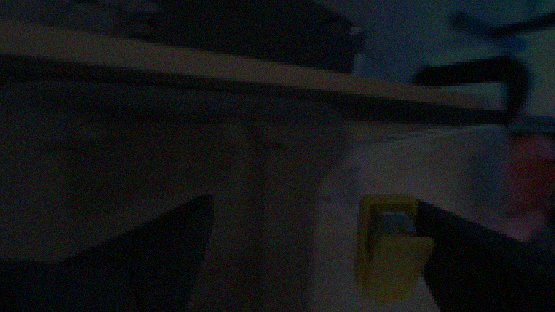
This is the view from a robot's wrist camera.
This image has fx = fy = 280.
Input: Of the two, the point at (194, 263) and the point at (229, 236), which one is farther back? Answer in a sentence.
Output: Depth comparison of the point at (194, 263) and the point at (229, 236): the farther is the point at (229, 236).
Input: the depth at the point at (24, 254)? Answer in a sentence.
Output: The point at (24, 254) is at a depth of 150 mm.
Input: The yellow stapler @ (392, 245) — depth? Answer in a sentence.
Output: Looking through the camera, the yellow stapler @ (392, 245) is about 86 mm away.
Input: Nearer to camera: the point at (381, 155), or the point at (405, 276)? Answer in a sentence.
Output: The nearer to the camera, of the point at (381, 155) and the point at (405, 276), is the point at (405, 276).
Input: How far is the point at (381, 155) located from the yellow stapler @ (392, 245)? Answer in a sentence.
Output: The yellow stapler @ (392, 245) lies at a distance from the point at (381, 155) of about 185 mm.
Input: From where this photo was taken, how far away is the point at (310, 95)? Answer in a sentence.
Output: Seen from the camera, the point at (310, 95) lies at a depth of 208 mm.
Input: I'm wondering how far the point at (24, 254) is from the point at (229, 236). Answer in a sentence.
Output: The point at (24, 254) lies at a distance from the point at (229, 236) of about 114 mm.
